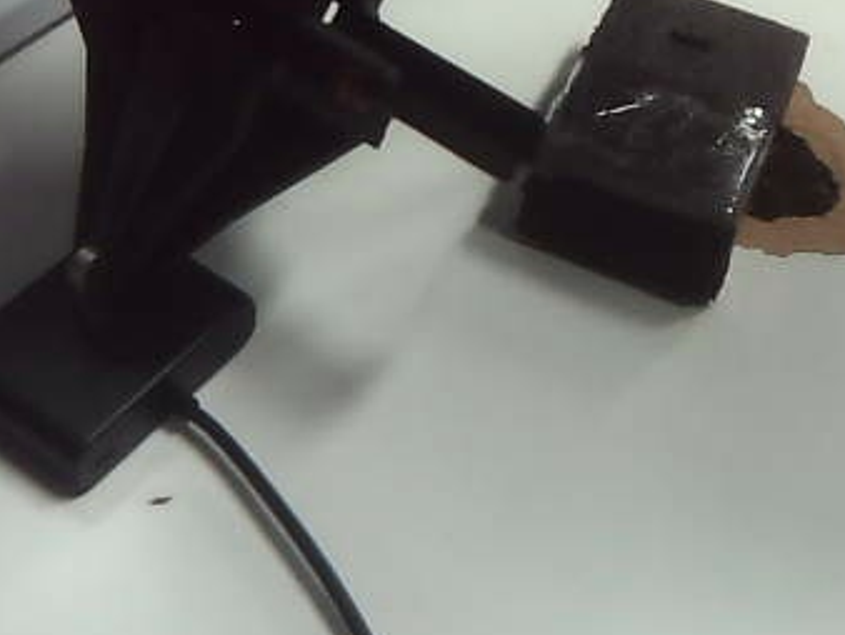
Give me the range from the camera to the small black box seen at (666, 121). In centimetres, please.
35.4 cm
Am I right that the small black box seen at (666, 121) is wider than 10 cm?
no
